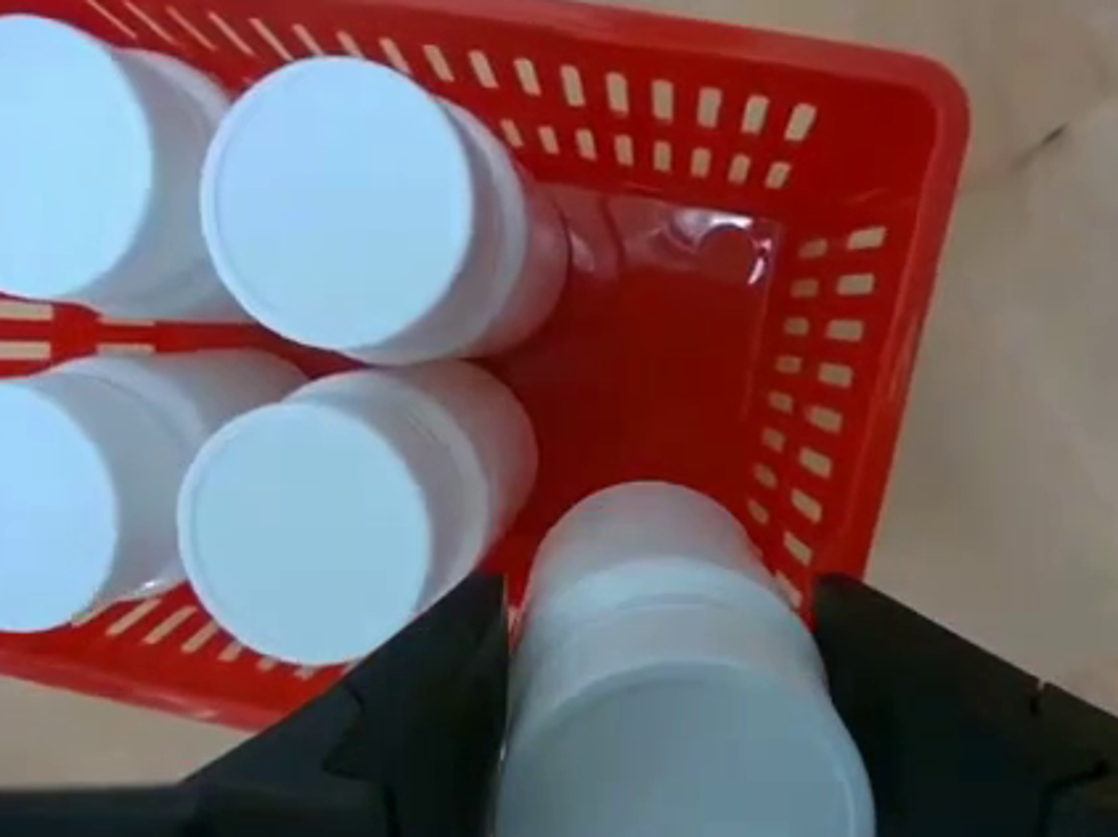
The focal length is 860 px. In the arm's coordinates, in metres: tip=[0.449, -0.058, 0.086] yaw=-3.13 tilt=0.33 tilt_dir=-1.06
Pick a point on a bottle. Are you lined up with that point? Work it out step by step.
Bottle: pixel (676, 732)
Going straight down, the gripper lands at: (664, 610)
Error right in the image ~ 0.003 m
Error up in the image ~ -0.002 m
Image right, in the arm's axes = (cos(yaw), sin(yaw)) = (cos(-3.13), sin(-3.13)) = (-1.000, -0.012)
Image up, in the arm's axes = (-sin(yaw), cos(yaw)) = (0.012, -1.000)
Move = error right * image right + error up * image up = 0.003 * (-1.000, -0.012) + (-0.002) * (0.012, -1.000) = (-0.003, 0.002) m
Goal = tip + move = (0.449, -0.058) + (-0.003, 0.002) = (0.446, -0.056) m
Distance to move = sqrt((-0.003)**2 + 0.002**2) = 0.004 m
Lined up (within 0.02 m)? 0.004 < 0.02, so yes
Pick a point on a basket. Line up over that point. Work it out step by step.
Basket: pixel (870, 292)
Going straight down, the gripper lands at: (664, 610)
Error right in the image ~ 0.028 m
Error up in the image ~ 0.043 m
Image right, in the arm's axes = (cos(yaw), sin(yaw)) = (cos(-3.13), sin(-3.13)) = (-1.000, -0.012)
Image up, in the arm's axes = (-sin(yaw), cos(yaw)) = (0.012, -1.000)
Move = error right * image right + error up * image up = 0.028 * (-1.000, -0.012) + 0.043 * (0.012, -1.000) = (-0.027, -0.043) m
Goal = tip + move = (0.449, -0.058) + (-0.027, -0.043) = (0.422, -0.101) m
Distance to move = sqrt((-0.027)**2 + (-0.043)**2) = 0.051 m
Lined up before the move (within 0.02 m)? 0.051 >= 0.02, so no
